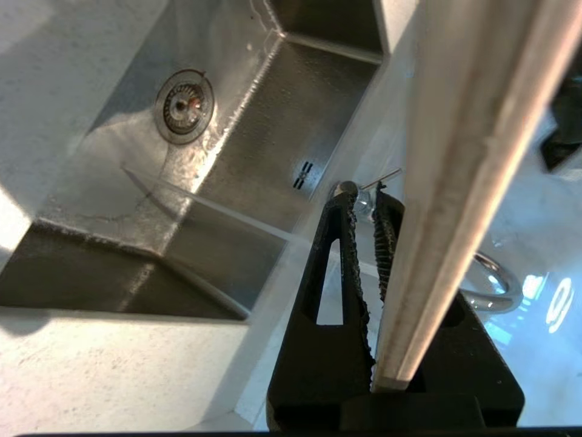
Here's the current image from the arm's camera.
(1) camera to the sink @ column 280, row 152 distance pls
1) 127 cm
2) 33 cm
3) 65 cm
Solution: 3) 65 cm
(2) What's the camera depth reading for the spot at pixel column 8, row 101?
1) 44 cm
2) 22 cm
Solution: 2) 22 cm
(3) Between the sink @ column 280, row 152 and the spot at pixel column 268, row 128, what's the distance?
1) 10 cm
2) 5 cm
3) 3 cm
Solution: 2) 5 cm
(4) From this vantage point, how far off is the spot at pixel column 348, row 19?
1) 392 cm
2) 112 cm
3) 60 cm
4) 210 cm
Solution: 3) 60 cm
